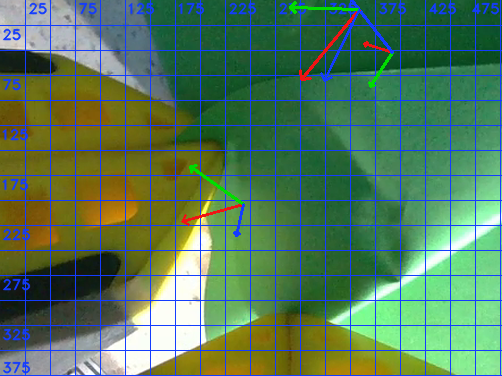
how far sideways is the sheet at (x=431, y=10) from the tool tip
Right: 0.018 meters
